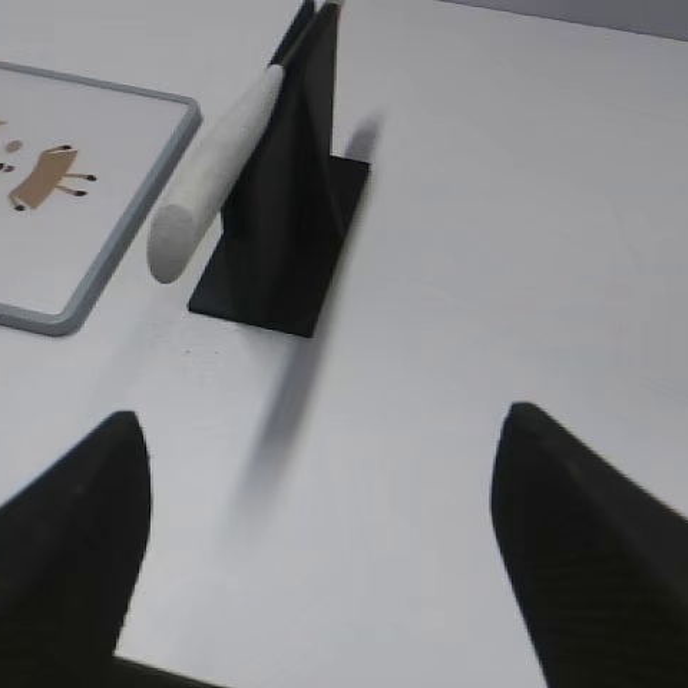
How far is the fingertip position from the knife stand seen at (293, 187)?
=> 30 cm.
